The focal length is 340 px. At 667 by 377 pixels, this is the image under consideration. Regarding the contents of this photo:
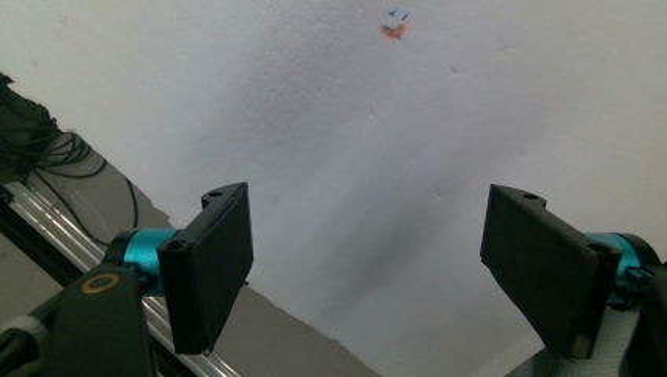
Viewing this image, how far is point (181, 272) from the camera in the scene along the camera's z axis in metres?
0.066

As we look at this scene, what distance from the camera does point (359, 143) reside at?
15.1 centimetres

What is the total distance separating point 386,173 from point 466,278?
6.8cm

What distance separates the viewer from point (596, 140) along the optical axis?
5.11 inches

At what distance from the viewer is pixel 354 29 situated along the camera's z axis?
5.30 inches

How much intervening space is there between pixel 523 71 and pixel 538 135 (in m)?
0.026

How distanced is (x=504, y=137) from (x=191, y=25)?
0.141m

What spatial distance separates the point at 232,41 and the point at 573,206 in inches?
6.24

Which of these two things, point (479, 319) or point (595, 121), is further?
point (479, 319)

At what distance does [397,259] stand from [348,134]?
0.218 ft

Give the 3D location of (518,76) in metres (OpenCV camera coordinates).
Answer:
(0.071, -0.043, 0.130)

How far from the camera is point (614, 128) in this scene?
0.418 feet

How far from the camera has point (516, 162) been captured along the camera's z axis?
138mm

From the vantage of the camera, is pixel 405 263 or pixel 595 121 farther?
pixel 405 263

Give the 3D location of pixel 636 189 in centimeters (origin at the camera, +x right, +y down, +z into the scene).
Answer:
(11.7, 0.0, 13.1)

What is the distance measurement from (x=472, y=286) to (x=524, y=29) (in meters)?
0.116

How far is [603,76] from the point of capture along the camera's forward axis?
12.4 centimetres

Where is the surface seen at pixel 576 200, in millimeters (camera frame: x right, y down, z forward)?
(98, 5, 136)

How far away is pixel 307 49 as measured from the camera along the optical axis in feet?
0.461

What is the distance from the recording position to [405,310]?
0.177 m

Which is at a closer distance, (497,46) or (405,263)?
(497,46)
